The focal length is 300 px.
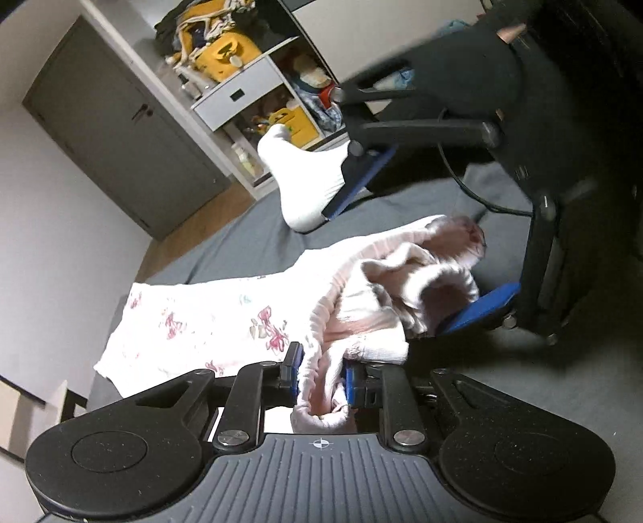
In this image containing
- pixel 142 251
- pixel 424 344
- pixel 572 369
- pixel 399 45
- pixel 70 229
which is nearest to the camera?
pixel 572 369

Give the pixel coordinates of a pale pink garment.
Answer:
(225, 322)

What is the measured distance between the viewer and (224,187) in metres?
2.165

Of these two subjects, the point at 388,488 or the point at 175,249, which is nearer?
the point at 388,488

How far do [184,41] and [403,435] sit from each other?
1953 millimetres

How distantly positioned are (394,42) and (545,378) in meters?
1.780

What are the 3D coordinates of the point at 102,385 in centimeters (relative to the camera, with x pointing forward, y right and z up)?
(57.9, -54.1, -26.1)

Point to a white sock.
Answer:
[306, 177]

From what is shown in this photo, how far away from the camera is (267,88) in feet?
4.670

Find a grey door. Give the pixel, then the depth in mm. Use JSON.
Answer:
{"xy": [113, 133], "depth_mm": 1649}

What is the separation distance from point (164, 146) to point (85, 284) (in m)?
1.118

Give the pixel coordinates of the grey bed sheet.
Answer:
(249, 241)

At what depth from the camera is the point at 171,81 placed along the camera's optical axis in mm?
1261

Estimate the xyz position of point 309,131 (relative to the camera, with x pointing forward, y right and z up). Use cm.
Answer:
(165.4, -5.7, 89.1)

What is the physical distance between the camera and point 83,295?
1.530 metres

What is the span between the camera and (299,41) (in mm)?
1308

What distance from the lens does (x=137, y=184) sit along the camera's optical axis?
200.3 centimetres

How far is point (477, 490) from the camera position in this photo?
43 millimetres

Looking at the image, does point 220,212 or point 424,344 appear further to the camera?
point 220,212

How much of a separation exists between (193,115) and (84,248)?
119.7 centimetres

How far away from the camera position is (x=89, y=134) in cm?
158.8
